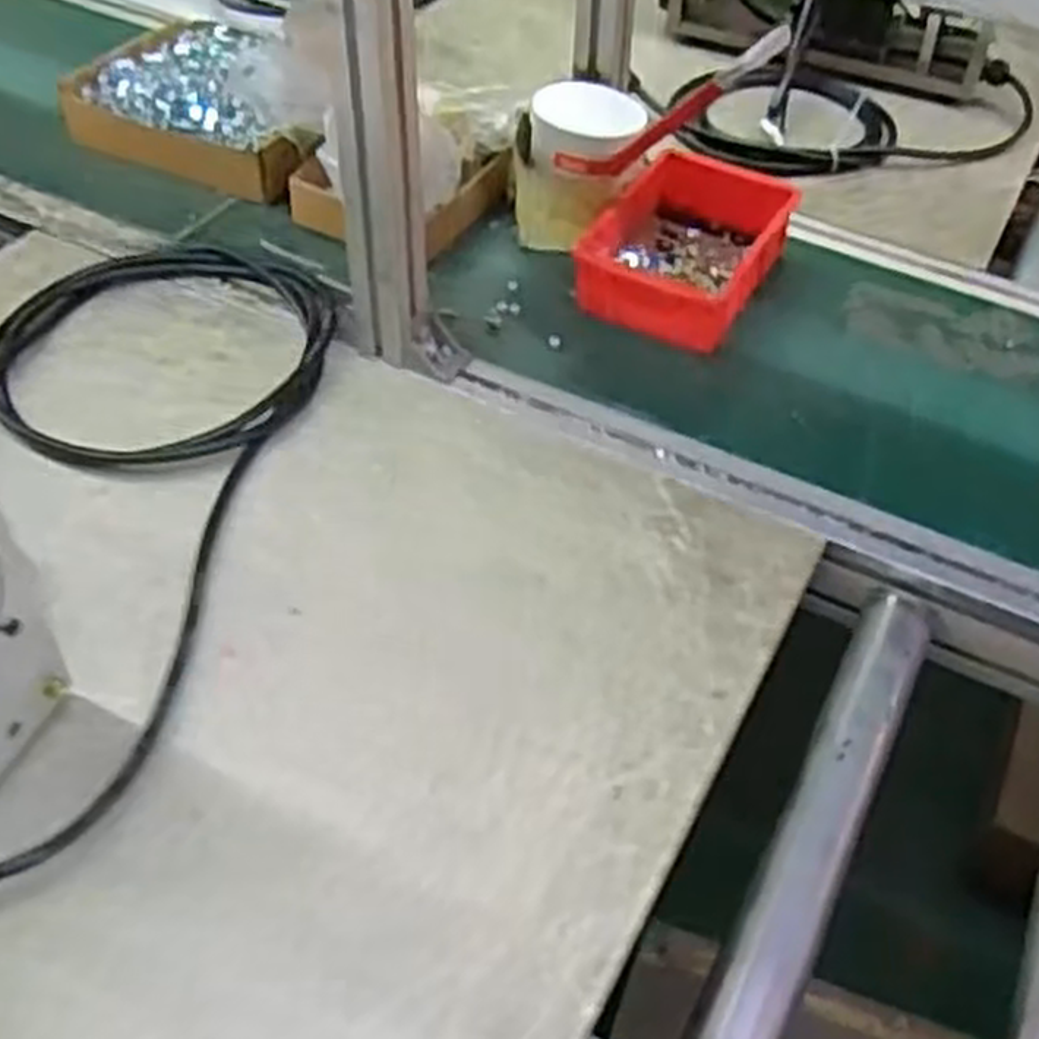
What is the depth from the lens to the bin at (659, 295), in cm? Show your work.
Edge pixels: (593, 220), (765, 280)
Physical size across the view ≈ 15.4 cm
Size in the image = √((765 − 593)² + (280 − 220)²) = 182 px
Focal length ≈ 1160 px
Depth = focal length × physical size / size in the image = 1160 × 15.4 / 182 = 98.2 cm
